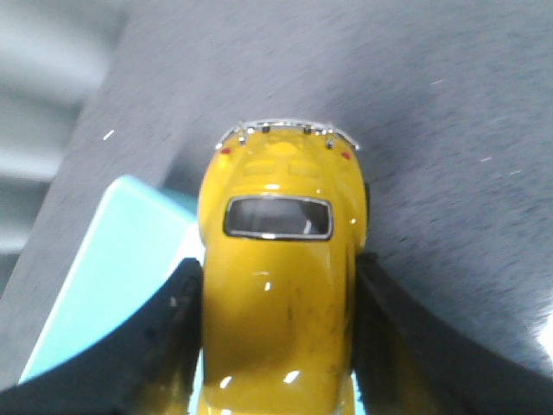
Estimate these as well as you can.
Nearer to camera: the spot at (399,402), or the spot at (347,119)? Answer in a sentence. I'd say the spot at (399,402).
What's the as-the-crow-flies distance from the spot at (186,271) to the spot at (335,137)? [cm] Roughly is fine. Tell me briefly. Just about 6 cm.
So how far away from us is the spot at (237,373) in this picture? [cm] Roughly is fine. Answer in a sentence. The spot at (237,373) sits about 10 cm away.
